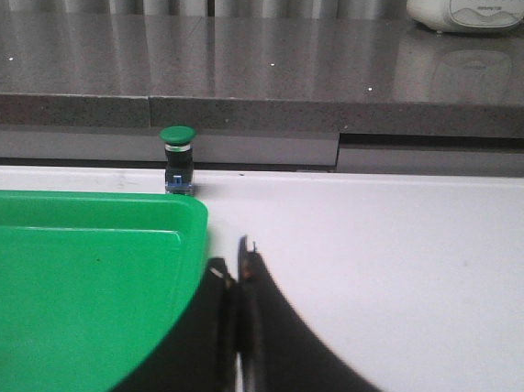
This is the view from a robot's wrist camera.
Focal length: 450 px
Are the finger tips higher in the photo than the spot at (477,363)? Yes.
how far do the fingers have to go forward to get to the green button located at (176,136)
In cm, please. Depth-wise, along the approach, the green button located at (176,136) lies in front of the fingers by 34.8 centimeters.
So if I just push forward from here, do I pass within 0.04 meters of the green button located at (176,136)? No
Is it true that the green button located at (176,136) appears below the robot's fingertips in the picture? No.
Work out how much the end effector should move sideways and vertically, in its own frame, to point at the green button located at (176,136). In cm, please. The sideways and vertical offset from the gripper's axis to the green button located at (176,136) is 5.8 centimeters to the left and 6.2 centimeters down.
